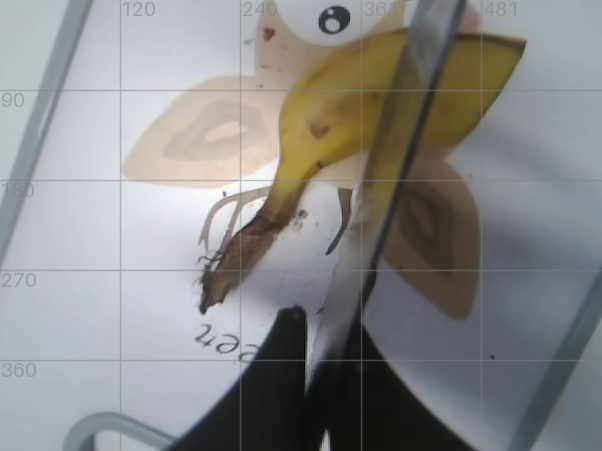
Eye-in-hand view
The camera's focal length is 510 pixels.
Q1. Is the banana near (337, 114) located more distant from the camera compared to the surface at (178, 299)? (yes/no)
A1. No.

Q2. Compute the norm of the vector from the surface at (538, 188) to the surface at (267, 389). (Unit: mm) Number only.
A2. 140

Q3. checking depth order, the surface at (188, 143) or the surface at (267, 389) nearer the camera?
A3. surface at (267, 389)

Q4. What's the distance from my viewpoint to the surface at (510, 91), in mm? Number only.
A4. 177

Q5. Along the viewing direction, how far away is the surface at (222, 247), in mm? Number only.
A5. 192

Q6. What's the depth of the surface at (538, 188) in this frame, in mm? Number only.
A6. 183

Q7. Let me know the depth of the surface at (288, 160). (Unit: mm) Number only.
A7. 167

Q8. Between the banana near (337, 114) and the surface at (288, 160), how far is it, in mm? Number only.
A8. 23

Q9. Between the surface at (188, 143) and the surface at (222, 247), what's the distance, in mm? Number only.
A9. 40

